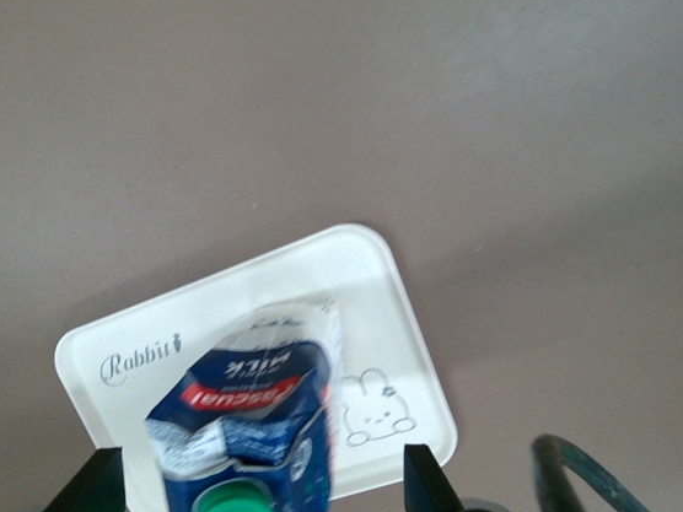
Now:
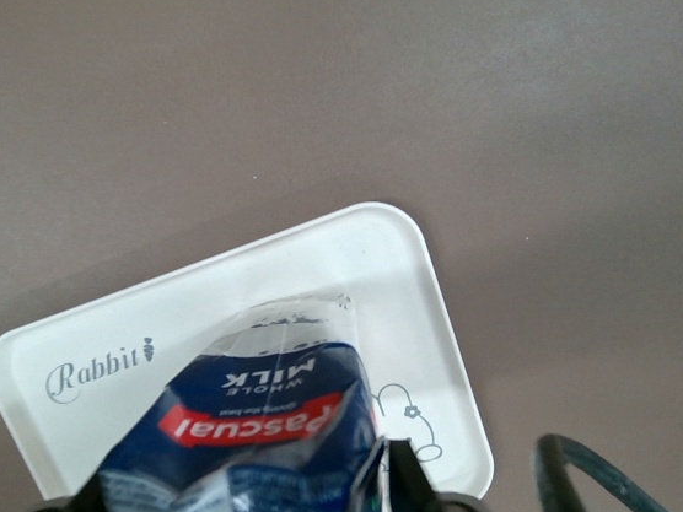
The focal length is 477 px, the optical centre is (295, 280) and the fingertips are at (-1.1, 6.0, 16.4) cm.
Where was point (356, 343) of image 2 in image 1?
[334, 338]
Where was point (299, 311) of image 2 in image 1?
[288, 314]
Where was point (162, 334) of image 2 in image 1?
[188, 331]
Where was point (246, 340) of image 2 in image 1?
[245, 338]
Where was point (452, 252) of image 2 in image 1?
[416, 261]
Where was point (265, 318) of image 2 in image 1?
[263, 319]
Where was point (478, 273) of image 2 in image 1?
[438, 278]
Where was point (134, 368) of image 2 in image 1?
[166, 358]
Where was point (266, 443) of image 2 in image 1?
[248, 408]
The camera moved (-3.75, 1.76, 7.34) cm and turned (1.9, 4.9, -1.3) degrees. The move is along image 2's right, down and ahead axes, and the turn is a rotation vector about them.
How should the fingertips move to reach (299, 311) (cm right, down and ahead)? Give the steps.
In image 1: (288, 314)
Lens distortion: small
Without the rotation = (288, 314) rotated by (-1.9, -4.9, 1.3) degrees = (246, 330)
Parallax in x = 246 − 299 = -53 px
Pixels from centre = 246 − 295 = -49 px
Depth = (focal length × move right − pixels from centre × move ahead) ÷ parallax = (477 × (-3.75) − (-49) × 7.34) ÷ (-53) = (-1788.75 − (-359.66)) ÷ (-53) = -1429.09 ÷ (-53) = 27.0 cm
Right of the camera = (x − centre x) × depth ÷ focal length = (299 − 295) × 27.0 ÷ 477 = 0.2 cm
Down from the camera = (y − centre y) × depth ÷ focal length = (311 − 280) × 27.0 ÷ 477 = 1.8 cm
Offset = (right, down, depth) − fingertips = (0.2, 1.8, 27.0) − (-1.1, 6.0, 16.4) = (1.3, -4.2, 10.6) cm
Would closing now pinch that exact spot? no
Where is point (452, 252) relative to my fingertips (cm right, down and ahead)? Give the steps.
In image 1: (416, 261)
Lens distortion: small
Without the rotation = (416, 261) rotated by (-1.9, -4.9, 1.3) degrees = (374, 279)
Parallax in x = 374 − 452 = -78 px
Pixels from centre = 374 − 295 = 79 px
Depth = (focal length × move right − pixels from centre × move ahead) ÷ parallax = (477 × (-3.75) − 79 × 7.34) ÷ (-78) = (-1788.75 − 579.86) ÷ (-78) = -2368.61 ÷ (-78) = 30.4 cm
Right of the camera = (x − centre x) × depth ÷ focal length = (452 − 295) × 30.4 ÷ 477 = 10.0 cm
Down from the camera = (y − centre y) × depth ÷ focal length = (252 − 280) × 30.4 ÷ 477 = -1.8 cm
Offset = (right, down, depth) − fingertips = (10.0, -1.8, 30.4) − (-1.1, 6.0, 16.4) = (11.1, -7.8, 14.0) cm
Would closing now pinch that exact spot? no
